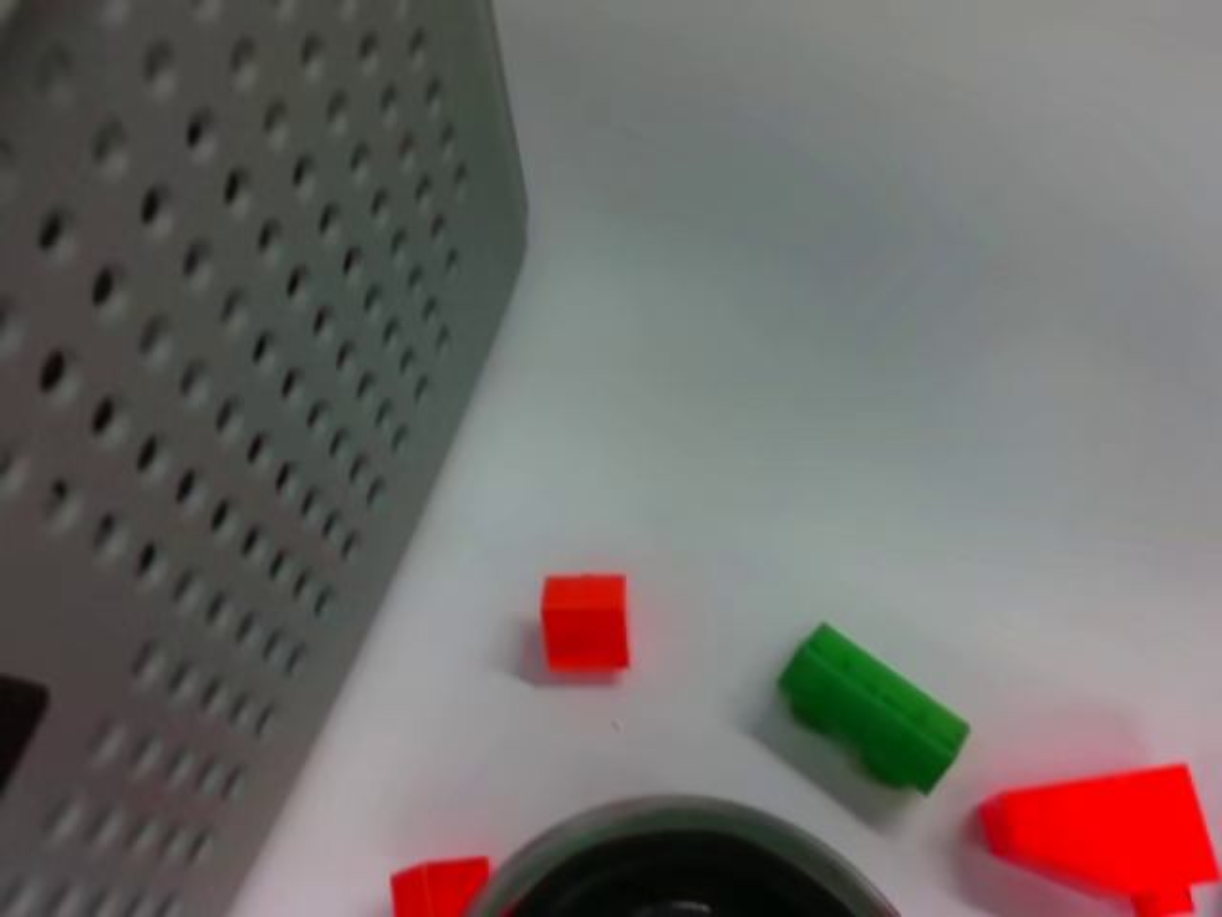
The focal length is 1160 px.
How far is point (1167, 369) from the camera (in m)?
0.234
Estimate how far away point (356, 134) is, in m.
0.159
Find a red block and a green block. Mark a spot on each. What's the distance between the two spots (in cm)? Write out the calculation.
Red block: at (587, 619), depth ≈ 21.3 cm
Green block: at (873, 709), depth ≈ 20.3 cm
Offset in the image plane ≈ 5.2 cm
Depth offset = 21.3 - 20.3 = 1.0 cm
Straight-line distance = √(offset in the image plane² + depth offset²) = √(5.2² + 1.0²) = 5.3 cm
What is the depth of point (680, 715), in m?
0.218
